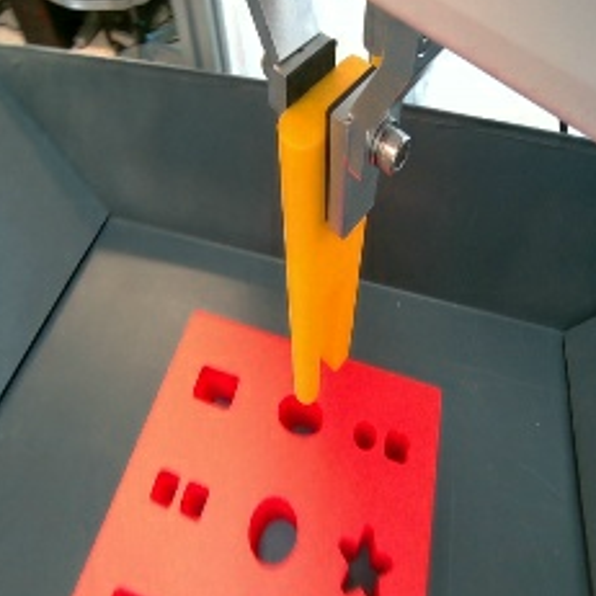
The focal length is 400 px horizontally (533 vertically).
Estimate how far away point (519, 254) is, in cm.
38.7
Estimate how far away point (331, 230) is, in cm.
15.6
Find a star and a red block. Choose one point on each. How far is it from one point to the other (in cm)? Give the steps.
Star: pixel (365, 566), depth ≈ 30.6 cm
Red block: pixel (223, 452), depth ≈ 31.5 cm
Gap in the image plane ≈ 12.7 cm
Depth gap = 31.5 - 30.6 = 0.9 cm
Total distance = sqrt(gap in the image plane^2 + depth gap^2) = sqrt(12.7^2 + 0.9^2) = 12.7 cm
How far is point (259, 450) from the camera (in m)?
0.32
